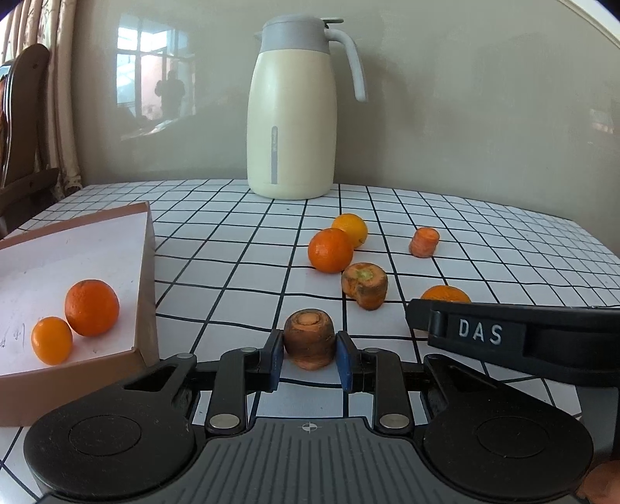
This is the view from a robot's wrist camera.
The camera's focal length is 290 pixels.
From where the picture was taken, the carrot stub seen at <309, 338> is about 0.135 metres away.
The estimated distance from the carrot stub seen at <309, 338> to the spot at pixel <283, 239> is 0.181 metres.
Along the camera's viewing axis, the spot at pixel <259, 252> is 0.276 metres out.
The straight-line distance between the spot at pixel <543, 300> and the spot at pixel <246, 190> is 0.428 metres.
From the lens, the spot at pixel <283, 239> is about 0.303 metres away.
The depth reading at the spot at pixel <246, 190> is 0.438 metres.
